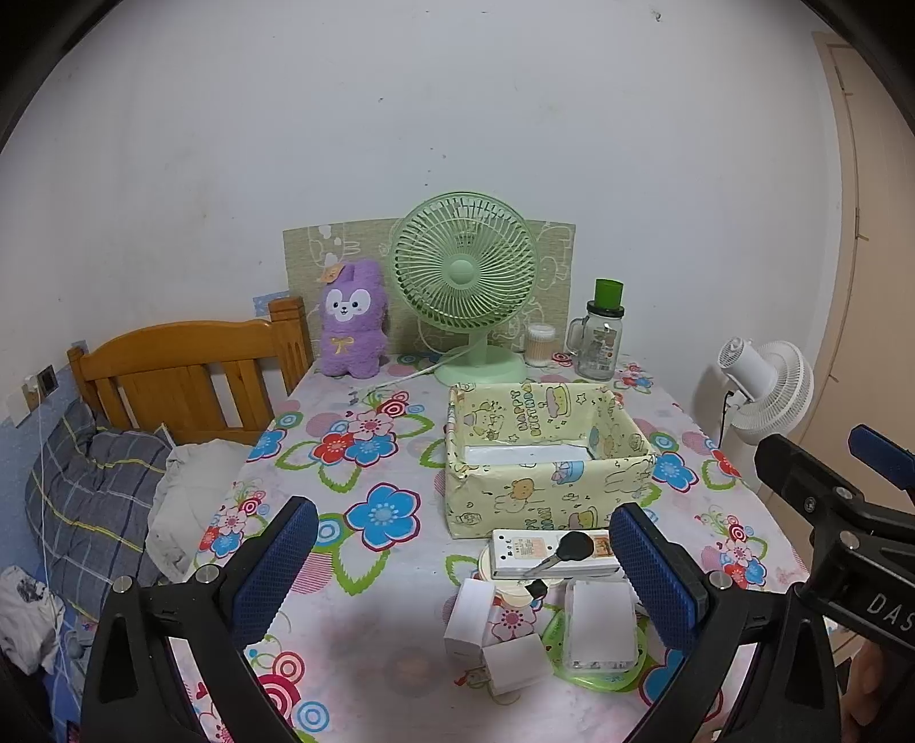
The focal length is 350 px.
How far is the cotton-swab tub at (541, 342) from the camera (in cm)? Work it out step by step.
Real size ≈ 7.0 cm
Edge pixels: (525, 344), (559, 347)
Size in pixels = √((559 − 525)² + (347 − 344)²) = 34 px
Distance = focal length × real size ÷ size in pixels = 350 × 7.0 ÷ 34 = 72.1 cm
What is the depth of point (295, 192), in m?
0.555
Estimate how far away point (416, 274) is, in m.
0.483
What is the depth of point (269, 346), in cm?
67.2
